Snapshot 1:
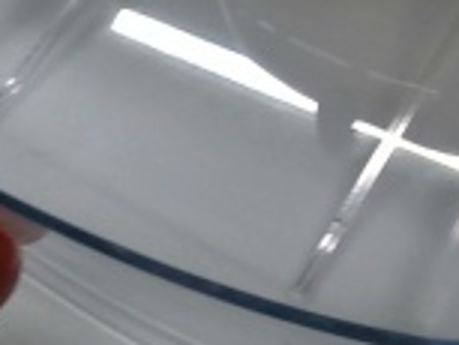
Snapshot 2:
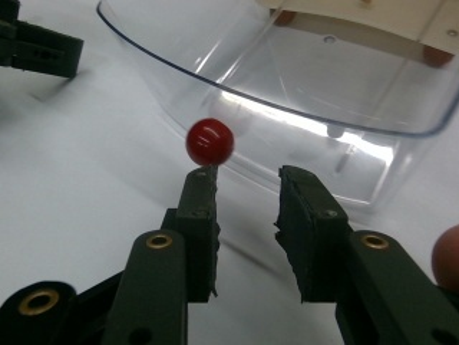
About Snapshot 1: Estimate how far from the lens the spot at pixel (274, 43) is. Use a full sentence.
Looking through the camera, the spot at pixel (274, 43) is about 153 millimetres away.
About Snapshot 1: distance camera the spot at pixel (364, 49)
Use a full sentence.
Looking through the camera, the spot at pixel (364, 49) is about 151 millimetres away.
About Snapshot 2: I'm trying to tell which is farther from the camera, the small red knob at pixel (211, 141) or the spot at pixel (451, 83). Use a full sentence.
Of the two, the small red knob at pixel (211, 141) and the spot at pixel (451, 83), the farther is the spot at pixel (451, 83).
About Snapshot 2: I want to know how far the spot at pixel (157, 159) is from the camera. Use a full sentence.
The camera sees the spot at pixel (157, 159) at a depth of 154 millimetres.
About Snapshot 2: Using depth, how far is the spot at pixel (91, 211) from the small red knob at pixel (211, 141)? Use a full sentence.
As the crow flies, the spot at pixel (91, 211) to the small red knob at pixel (211, 141) is 71 millimetres.
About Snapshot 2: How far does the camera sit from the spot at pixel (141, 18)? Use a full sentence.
The camera is separated from the spot at pixel (141, 18) by 230 millimetres.
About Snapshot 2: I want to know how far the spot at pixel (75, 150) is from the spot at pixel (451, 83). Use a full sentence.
The vector from the spot at pixel (75, 150) to the spot at pixel (451, 83) has a length of 198 millimetres.
